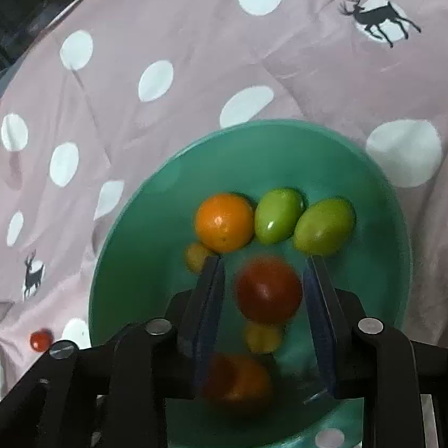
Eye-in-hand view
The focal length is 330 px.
the depth move for the green bowl near (254,158) to reach the red fruit near (269,292), relative to the camera, is closer
In image terms, the vertical direction the green bowl near (254,158) must move to reach the red fruit near (269,292) is down.
